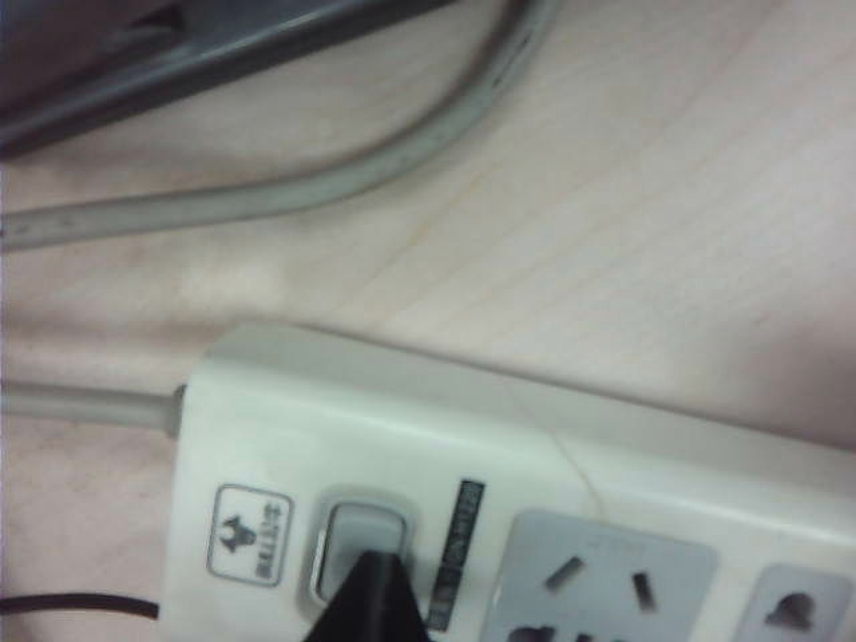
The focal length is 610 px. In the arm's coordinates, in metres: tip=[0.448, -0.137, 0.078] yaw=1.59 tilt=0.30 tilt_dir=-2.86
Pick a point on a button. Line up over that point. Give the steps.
Button: pixel (357, 551)
Spot straight below the gripper: (410, 464)
Error right in the picture ≈ -0.004 m
Error up in the picture ≈ 0.002 m
Picture right, in the arm's axes = (cos(yaw), sin(yaw)) = (cos(1.59), sin(1.59)) = (-0.019, 1.000)
Picture up, in the arm's axes = (-sin(yaw), cos(yaw)) = (-1.000, -0.019)
Move = error right × picture right + error up × picture up = -0.004 × (-0.019, 1.000) + 0.002 × (-1.000, -0.019) = (-0.002, -0.004) m
Goal = tip + move = (0.448, -0.137) + (-0.002, -0.004) = (0.446, -0.141) m
Distance to move = √((-0.002)² + (-0.004)²) = 0.004 m
Lined up before the move (within 0.02 m)? 0.004 < 0.02, so yes
